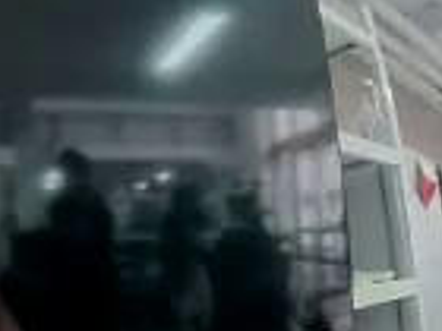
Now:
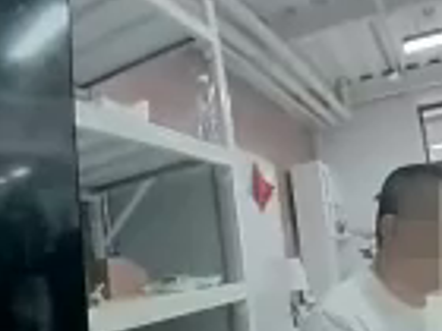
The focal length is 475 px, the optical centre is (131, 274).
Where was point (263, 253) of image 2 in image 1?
[429, 250]
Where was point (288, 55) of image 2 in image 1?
[434, 49]
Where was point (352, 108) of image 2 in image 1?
out of view
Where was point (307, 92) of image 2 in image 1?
out of view
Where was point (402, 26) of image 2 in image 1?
out of view
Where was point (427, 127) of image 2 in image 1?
out of view
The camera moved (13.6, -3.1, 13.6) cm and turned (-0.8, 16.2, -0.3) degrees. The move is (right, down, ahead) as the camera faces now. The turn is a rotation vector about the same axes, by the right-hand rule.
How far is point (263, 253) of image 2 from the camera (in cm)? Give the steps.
Same point in image 1: (429, 250)
Lens distortion: too large to triangulate
Estimated depth ~ 183.5 cm
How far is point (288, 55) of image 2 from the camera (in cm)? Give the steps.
Same point in image 1: (434, 49)
Lens distortion: too large to triangulate
Estimated depth ~ 326.9 cm
